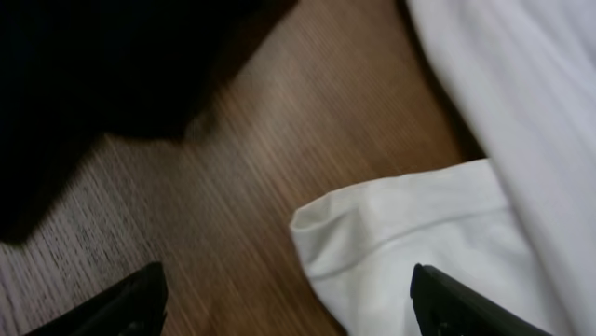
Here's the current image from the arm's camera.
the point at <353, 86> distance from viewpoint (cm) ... 16.1
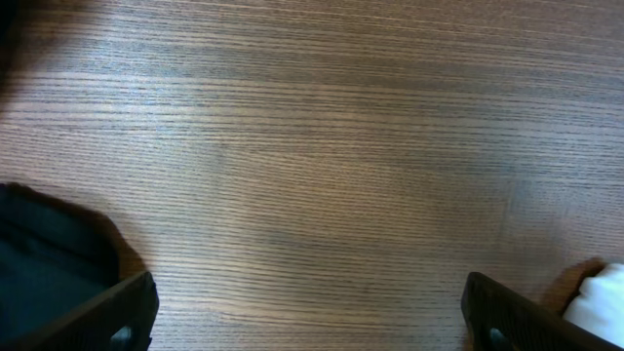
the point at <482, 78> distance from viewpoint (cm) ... 16.7
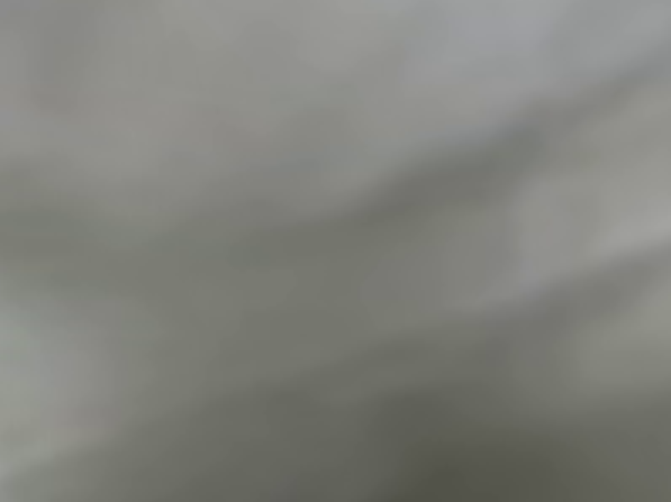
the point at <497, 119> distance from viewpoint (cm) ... 7.4
